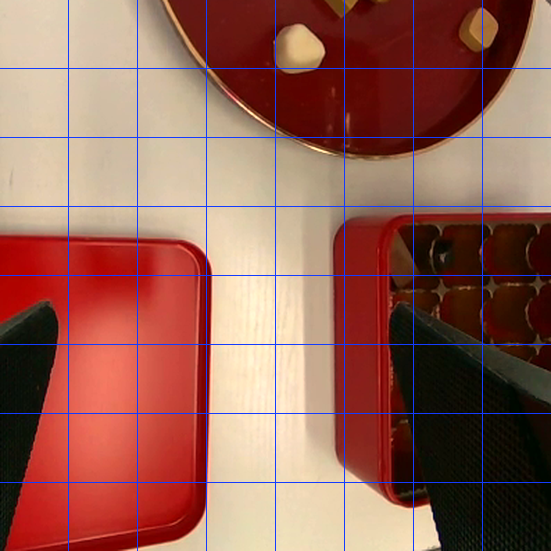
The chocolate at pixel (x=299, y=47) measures 3.2 cm across.
